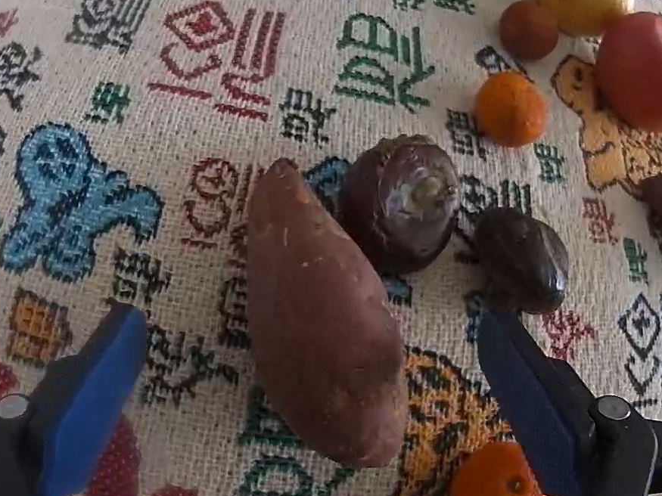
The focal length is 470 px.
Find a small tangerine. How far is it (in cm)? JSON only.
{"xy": [498, 493], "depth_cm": 10.5}
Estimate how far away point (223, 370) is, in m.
0.133
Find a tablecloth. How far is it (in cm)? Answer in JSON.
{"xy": [180, 1], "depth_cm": 19.9}
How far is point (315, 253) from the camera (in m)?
0.118
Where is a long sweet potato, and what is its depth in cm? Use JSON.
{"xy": [320, 319], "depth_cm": 11.0}
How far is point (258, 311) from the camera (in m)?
0.120
